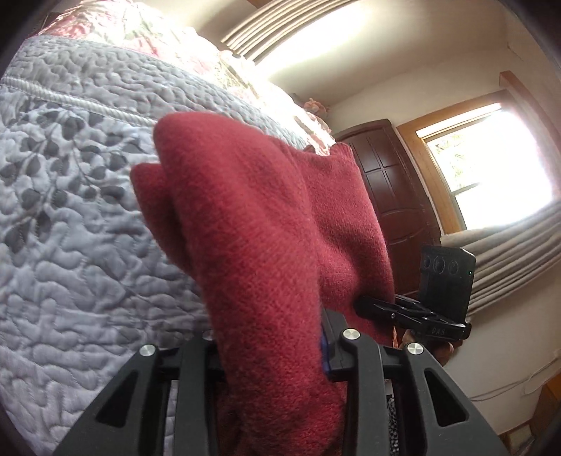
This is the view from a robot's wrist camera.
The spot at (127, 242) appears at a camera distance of 5.5 in.
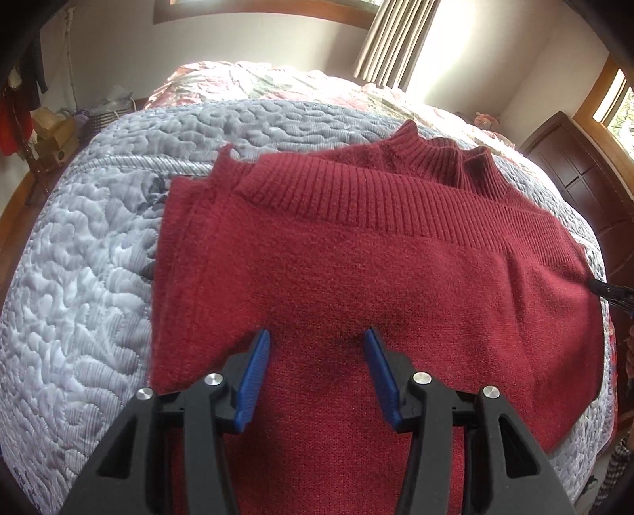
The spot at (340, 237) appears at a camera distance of 6.1 in.
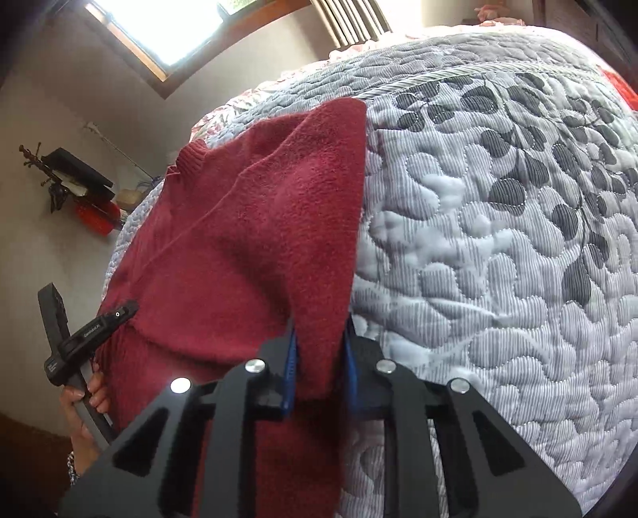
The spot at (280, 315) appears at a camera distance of 5.7 in.
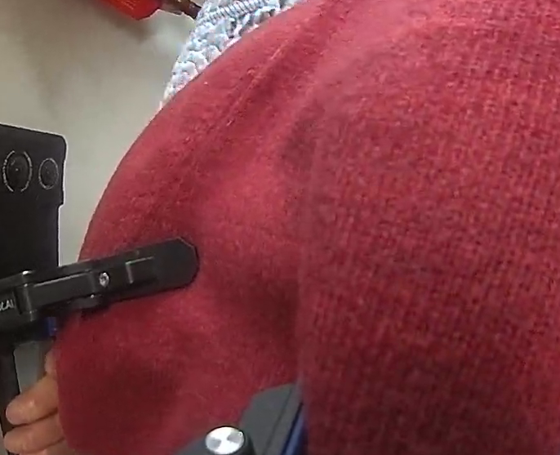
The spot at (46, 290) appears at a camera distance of 6.1 in.
